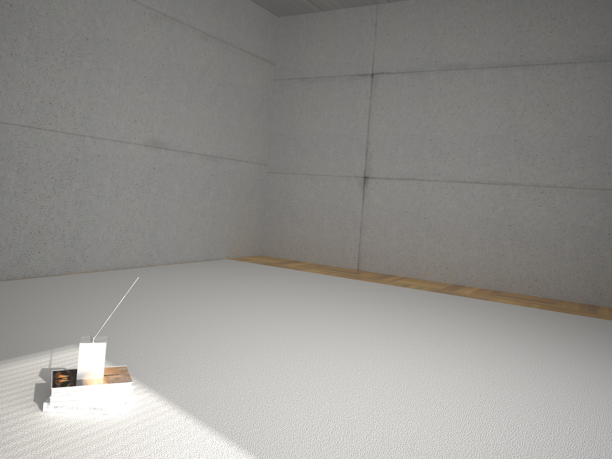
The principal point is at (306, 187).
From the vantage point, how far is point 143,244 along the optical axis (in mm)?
5175

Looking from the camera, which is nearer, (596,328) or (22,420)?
(22,420)

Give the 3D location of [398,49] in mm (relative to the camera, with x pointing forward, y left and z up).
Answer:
(6082, -1070, 1581)

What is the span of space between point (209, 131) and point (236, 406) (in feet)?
14.0

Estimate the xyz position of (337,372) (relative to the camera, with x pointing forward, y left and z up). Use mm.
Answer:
(2474, -150, -865)

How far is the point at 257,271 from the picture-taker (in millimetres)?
5456

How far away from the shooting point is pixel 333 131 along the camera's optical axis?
21.2ft

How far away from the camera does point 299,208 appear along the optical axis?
6642 millimetres

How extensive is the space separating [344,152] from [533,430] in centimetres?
460

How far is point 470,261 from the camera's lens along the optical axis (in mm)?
5550

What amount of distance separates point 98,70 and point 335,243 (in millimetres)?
3258

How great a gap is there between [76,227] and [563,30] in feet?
16.2

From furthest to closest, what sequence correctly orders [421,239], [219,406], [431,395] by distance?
[421,239]
[431,395]
[219,406]

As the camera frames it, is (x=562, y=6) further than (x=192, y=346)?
Yes

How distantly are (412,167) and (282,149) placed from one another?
1771mm

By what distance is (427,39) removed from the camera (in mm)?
5919

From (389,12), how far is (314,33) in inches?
40.2

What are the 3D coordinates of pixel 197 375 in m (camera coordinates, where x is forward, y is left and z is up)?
(2.29, 0.47, -0.81)

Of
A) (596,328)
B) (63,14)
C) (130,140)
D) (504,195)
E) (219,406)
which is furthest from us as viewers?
(504,195)

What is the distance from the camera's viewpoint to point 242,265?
5.86 m

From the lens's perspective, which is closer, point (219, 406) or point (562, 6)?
point (219, 406)

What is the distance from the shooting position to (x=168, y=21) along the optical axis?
529 centimetres

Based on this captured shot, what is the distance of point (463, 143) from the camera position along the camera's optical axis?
18.5 feet
